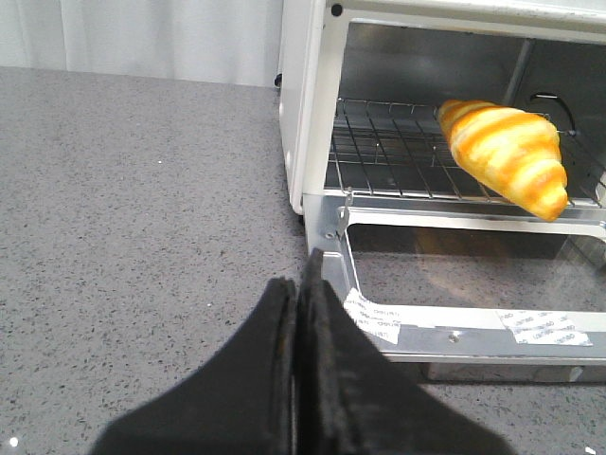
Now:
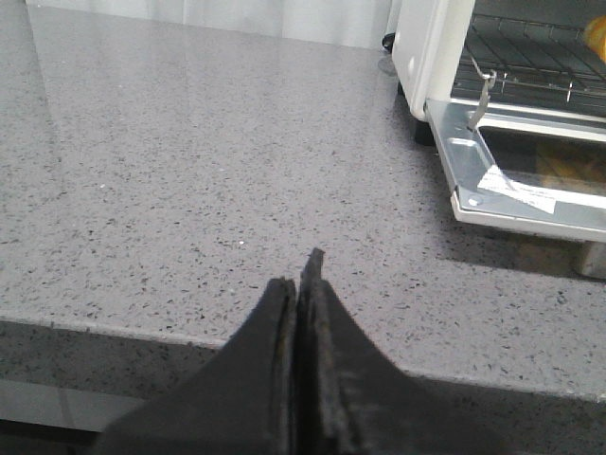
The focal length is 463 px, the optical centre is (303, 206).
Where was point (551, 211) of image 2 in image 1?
[395, 341]
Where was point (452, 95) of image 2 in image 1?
[325, 186]
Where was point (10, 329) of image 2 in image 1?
out of view
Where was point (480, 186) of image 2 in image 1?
hidden
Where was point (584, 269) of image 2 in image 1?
[430, 375]
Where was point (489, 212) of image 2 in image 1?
hidden
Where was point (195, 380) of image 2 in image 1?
on the gripper
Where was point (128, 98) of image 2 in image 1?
[7, 202]
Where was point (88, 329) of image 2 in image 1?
out of view
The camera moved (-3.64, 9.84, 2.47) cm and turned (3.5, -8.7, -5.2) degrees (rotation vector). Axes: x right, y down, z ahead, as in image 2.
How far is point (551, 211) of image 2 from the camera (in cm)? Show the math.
Same point in image 1: (395, 341)
Lens distortion: small
With the camera's turn undone = (395, 341) rotated by (-3.5, 8.7, 5.2) degrees = (459, 390)
Parallax in y = 390 - 211 = 179 px
Pixels from centre = 390 - 206 = 184 px
Depth = (focal length * move down - pixels from centre * move ahead) / parallax = (463 * 9.84 - 184 * 2.47) / 179 = (4555.92 - 454.48) / 179 = 4101.44 / 179 = 22.9 cm
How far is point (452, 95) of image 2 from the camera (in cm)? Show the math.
Same point in image 1: (325, 186)
Lens distortion: small
With the camera's turn undone = (325, 186) rotated by (-3.5, 8.7, 5.2) degrees = (397, 220)
Parallax in y = 220 - 95 = 125 px
Pixels from centre = 220 - 206 = 14 px
Depth = (focal length * move down - pixels from centre * move ahead) / parallax = (463 * 9.84 - 14 * 2.47) / 125 = (4555.92 - 34.58) / 125 = 4521.34 / 125 = 36.2 cm
